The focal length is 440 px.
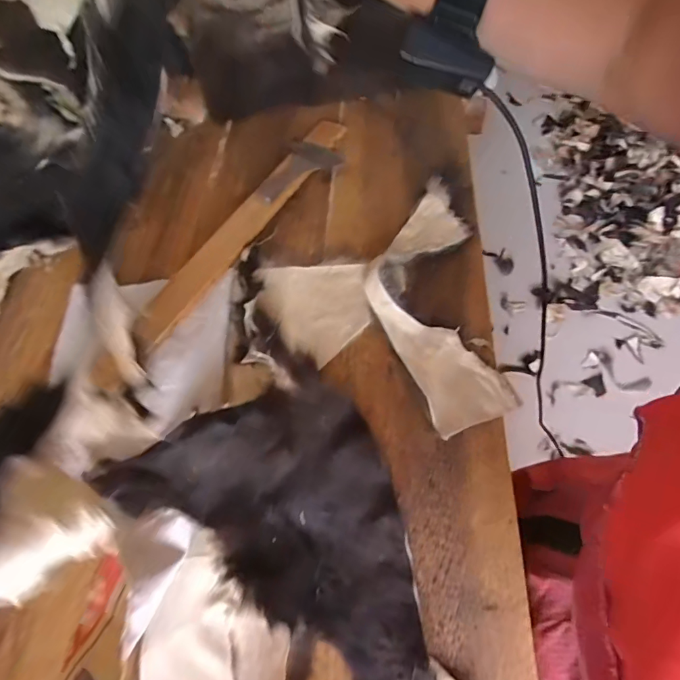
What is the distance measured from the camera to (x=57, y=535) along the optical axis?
25.7cm

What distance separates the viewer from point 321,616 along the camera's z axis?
14.32 inches

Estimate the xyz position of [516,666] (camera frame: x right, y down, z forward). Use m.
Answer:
(0.143, 0.265, 0.354)

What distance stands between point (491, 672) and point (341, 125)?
2.210ft

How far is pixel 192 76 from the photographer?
68.0 centimetres

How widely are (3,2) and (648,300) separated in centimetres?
168.4

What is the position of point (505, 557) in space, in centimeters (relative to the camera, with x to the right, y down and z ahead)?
(14.8, 19.3, 38.8)

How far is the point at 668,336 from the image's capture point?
1.380m

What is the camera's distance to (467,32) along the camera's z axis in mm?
315

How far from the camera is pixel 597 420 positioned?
4.162 feet

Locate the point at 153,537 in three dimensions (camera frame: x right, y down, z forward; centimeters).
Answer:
(-16.4, 17.3, 38.3)

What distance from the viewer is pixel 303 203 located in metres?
0.594

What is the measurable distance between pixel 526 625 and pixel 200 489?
302 mm

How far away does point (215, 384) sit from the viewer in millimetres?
457

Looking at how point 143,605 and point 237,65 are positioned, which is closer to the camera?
point 143,605

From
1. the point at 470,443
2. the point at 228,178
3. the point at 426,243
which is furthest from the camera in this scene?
the point at 228,178

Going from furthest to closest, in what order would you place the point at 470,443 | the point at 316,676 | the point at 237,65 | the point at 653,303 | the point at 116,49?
the point at 653,303 → the point at 237,65 → the point at 470,443 → the point at 316,676 → the point at 116,49

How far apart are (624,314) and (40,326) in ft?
5.105

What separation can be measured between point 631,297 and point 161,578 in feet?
5.124

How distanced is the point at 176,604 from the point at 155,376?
0.214m

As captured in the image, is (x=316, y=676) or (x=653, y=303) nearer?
(x=316, y=676)

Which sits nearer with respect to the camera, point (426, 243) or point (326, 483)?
point (326, 483)

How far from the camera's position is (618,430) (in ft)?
4.080
